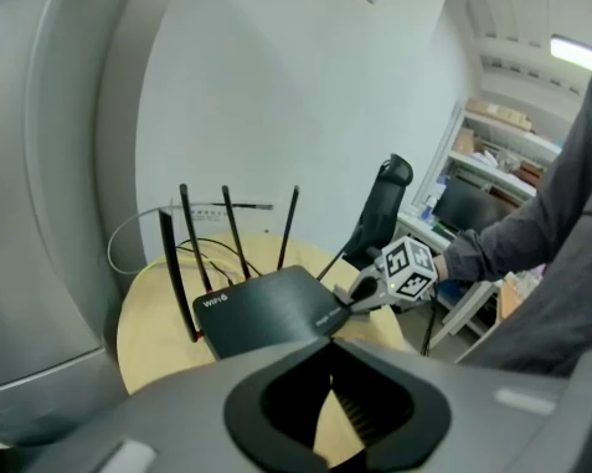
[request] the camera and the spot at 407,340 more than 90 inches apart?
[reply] No
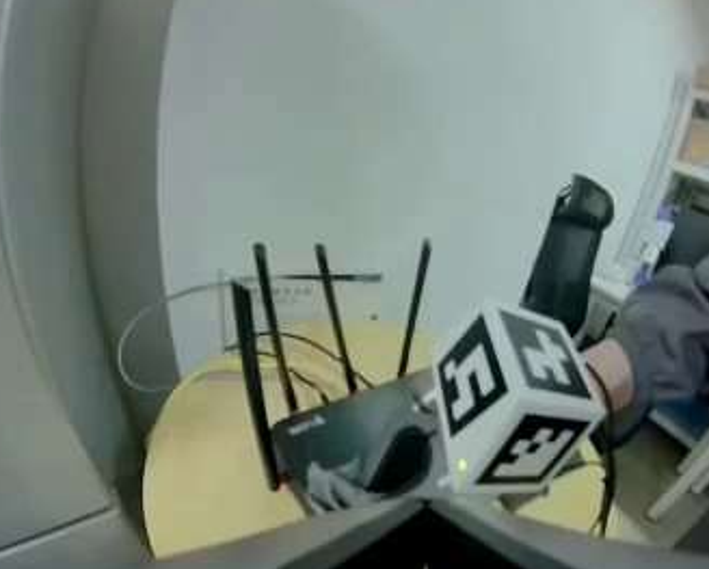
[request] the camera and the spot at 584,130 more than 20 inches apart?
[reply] Yes
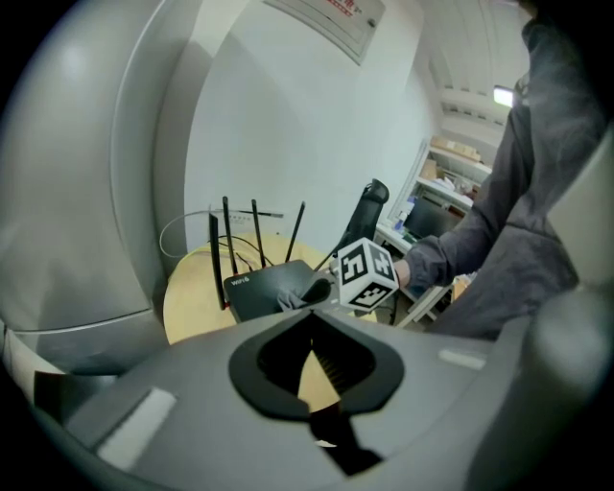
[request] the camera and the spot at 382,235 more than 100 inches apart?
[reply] No
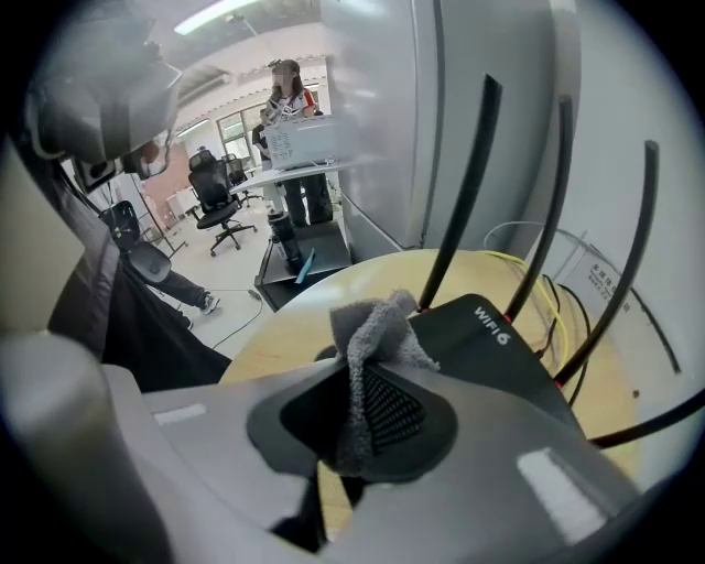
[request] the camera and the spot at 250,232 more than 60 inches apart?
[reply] Yes
